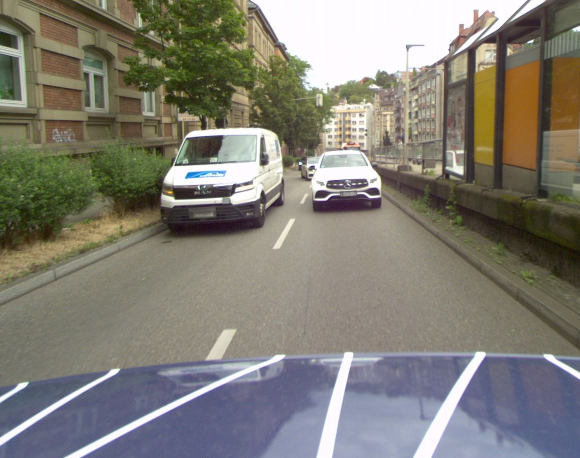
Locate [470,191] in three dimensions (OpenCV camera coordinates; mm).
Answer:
(3251, -636, 6506)

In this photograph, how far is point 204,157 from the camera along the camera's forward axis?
32.8 ft

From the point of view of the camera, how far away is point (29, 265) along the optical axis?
630cm

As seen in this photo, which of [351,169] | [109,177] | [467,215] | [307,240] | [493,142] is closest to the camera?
[493,142]

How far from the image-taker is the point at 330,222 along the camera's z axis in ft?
31.2

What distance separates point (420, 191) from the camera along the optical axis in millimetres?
9432

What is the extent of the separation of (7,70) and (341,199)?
9171mm

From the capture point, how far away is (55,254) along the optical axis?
6.99 meters

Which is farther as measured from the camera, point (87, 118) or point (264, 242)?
point (87, 118)

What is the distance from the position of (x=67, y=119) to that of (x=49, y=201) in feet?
22.1

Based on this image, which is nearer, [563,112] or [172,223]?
[563,112]

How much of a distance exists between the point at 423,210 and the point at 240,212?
12.8 feet

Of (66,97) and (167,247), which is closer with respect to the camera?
(167,247)

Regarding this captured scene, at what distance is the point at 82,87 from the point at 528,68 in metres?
12.5

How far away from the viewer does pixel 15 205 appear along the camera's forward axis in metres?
5.85

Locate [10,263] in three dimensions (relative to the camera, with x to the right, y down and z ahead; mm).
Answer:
(-3832, 398, 6402)

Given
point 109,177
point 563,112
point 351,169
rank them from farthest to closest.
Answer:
1. point 351,169
2. point 109,177
3. point 563,112

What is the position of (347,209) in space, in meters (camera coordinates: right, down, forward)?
(1.77, -0.56, 11.25)

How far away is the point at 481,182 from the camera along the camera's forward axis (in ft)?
19.7

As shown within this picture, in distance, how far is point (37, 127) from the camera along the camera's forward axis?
10917 mm

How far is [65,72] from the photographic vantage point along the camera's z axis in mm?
11630

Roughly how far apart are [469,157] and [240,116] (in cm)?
2791

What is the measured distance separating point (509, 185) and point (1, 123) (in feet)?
36.2
